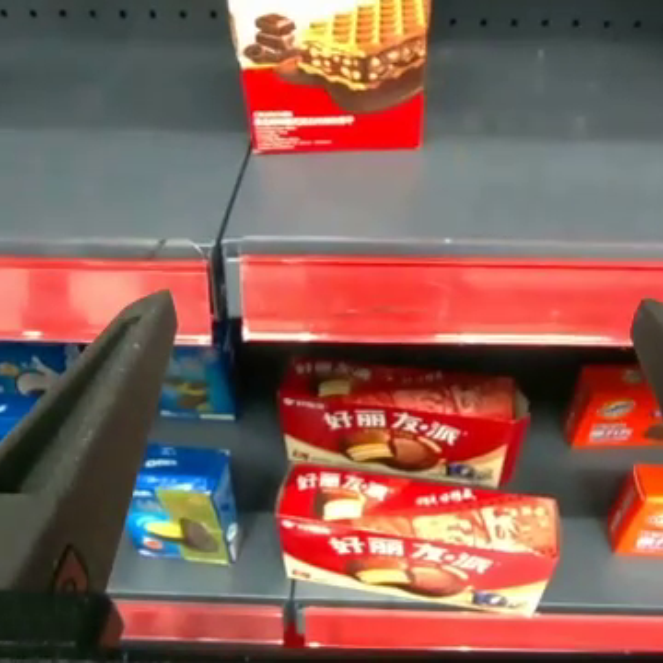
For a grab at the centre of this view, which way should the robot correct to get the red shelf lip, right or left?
left
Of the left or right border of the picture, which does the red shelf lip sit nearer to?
left
